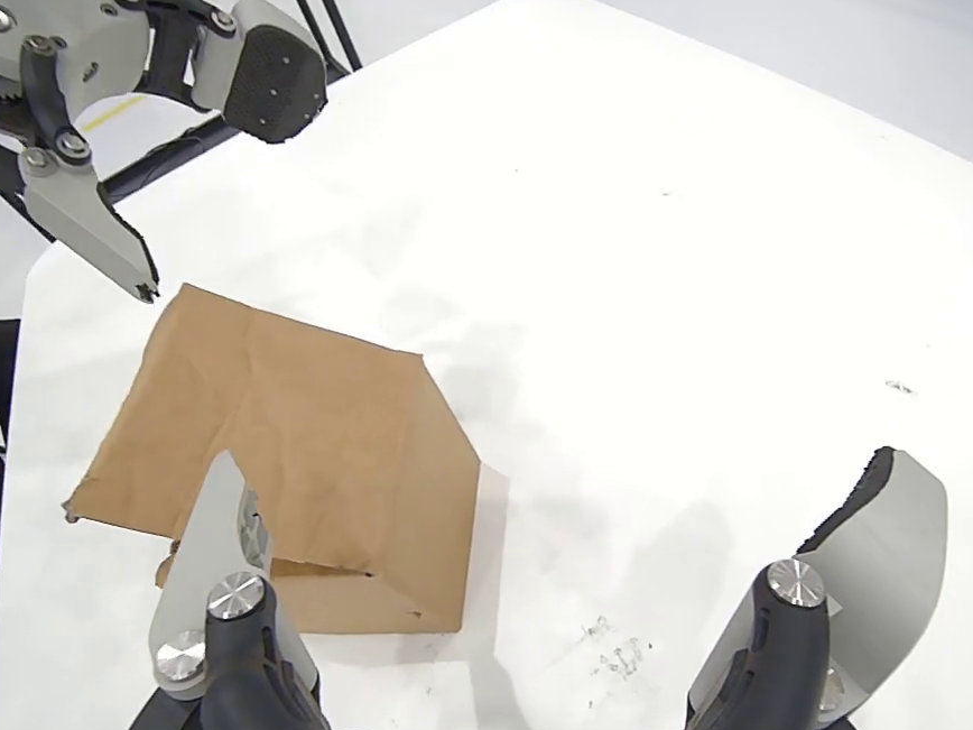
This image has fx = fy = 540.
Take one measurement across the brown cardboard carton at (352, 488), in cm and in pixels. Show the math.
Actual size ≈ 13.1 cm
Endpoints: (135, 381), (470, 547)
Apparent size = √((470 - 135)² + (547 - 381)²) = 374 px
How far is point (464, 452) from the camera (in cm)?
23.6
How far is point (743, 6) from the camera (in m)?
1.795
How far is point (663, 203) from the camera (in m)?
0.325
